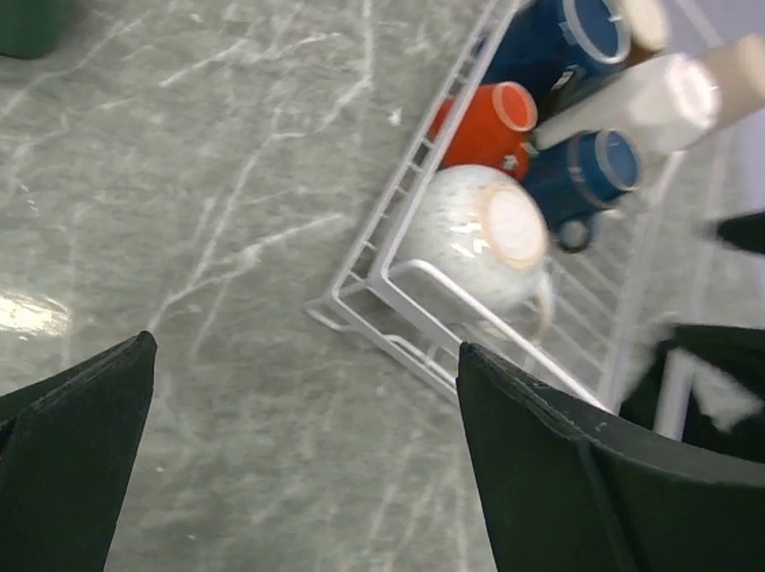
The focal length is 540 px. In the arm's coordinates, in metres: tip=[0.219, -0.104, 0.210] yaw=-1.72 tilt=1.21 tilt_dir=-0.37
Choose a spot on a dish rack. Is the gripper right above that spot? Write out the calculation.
Dish rack: at (581, 356)
Going straight down, the gripper lands at: (148, 394)
Gap right in the picture ~ 0.393 m
Gap up in the picture ~ 0.055 m
Picture right, in the arm's axes = (cos(yaw), sin(yaw)) = (cos(-1.72), sin(-1.72)) = (-0.149, -0.989)
Picture up, in the arm's axes = (-sin(yaw), cos(yaw)) = (0.989, -0.149)
Move = gap right * picture right + gap up * picture up = 0.393 * (-0.149, -0.989) + 0.055 * (0.989, -0.149) = (-0.004, -0.397) m
Goal = tip + move = (0.219, -0.104) + (-0.004, -0.397) = (0.215, -0.501) m
Length of the move = sqrt((-0.004)**2 + (-0.397)**2) = 0.397 m
Lined up (within 0.02 m)? 0.397 >= 0.02, so no
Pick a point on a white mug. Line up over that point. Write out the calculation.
White mug: at (663, 101)
Going straight down, the gripper lands at: (148, 394)
Gap right in the picture ~ 0.311 m
Gap up in the picture ~ 0.218 m
Picture right, in the arm's axes = (cos(yaw), sin(yaw)) = (cos(-1.72), sin(-1.72)) = (-0.149, -0.989)
Picture up, in the arm's axes = (-sin(yaw), cos(yaw)) = (0.989, -0.149)
Move = gap right * picture right + gap up * picture up = 0.311 * (-0.149, -0.989) + 0.218 * (0.989, -0.149) = (0.169, -0.340) m
Goal = tip + move = (0.219, -0.104) + (0.169, -0.340) = (0.388, -0.444) m
Length of the move = sqrt(0.169**2 + (-0.340)**2) = 0.380 m
Lined up already (within 0.02 m)? 0.380 >= 0.02, so no
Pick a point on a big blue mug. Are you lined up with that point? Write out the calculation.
Big blue mug: at (569, 33)
Going straight down, the gripper lands at: (148, 394)
Gap right in the picture ~ 0.237 m
Gap up in the picture ~ 0.259 m
Picture right, in the arm's axes = (cos(yaw), sin(yaw)) = (cos(-1.72), sin(-1.72)) = (-0.149, -0.989)
Picture up, in the arm's axes = (-sin(yaw), cos(yaw)) = (0.989, -0.149)
Move = gap right * picture right + gap up * picture up = 0.237 * (-0.149, -0.989) + 0.259 * (0.989, -0.149) = (0.221, -0.273) m
Goal = tip + move = (0.219, -0.104) + (0.221, -0.273) = (0.440, -0.377) m
Length of the move = sqrt(0.221**2 + (-0.273)**2) = 0.351 m
Lined up (within 0.02 m)? 0.351 >= 0.02, so no
